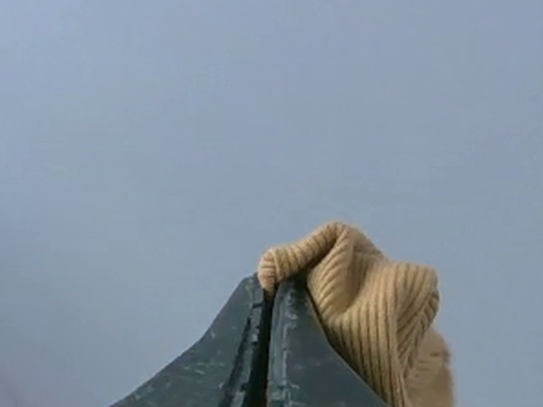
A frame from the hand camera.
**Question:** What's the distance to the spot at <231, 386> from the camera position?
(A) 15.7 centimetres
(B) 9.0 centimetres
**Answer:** (B) 9.0 centimetres

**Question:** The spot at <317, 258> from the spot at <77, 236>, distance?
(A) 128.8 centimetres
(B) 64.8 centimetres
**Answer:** (B) 64.8 centimetres

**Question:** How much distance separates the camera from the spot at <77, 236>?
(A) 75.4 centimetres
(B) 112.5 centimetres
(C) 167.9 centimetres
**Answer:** (A) 75.4 centimetres

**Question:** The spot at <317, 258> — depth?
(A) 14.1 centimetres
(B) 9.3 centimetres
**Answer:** (A) 14.1 centimetres

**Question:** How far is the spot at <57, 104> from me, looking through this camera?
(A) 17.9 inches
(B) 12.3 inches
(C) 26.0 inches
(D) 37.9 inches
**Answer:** (C) 26.0 inches

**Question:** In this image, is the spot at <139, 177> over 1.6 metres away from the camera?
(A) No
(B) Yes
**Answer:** (A) No

